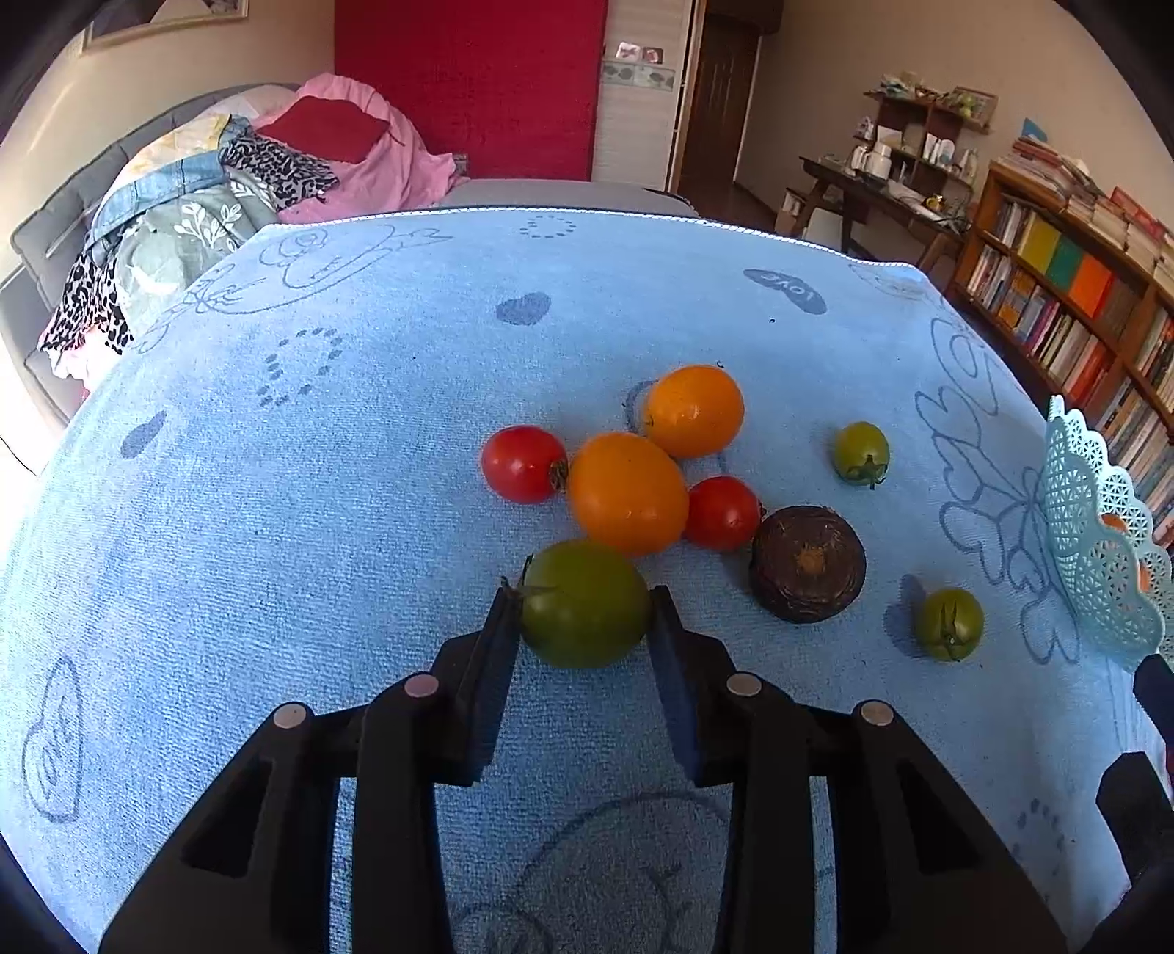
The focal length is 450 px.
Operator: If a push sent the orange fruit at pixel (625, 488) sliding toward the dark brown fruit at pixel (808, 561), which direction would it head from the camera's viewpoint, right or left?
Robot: right
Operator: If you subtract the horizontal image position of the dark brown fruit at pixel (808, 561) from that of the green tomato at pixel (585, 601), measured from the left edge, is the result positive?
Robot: no
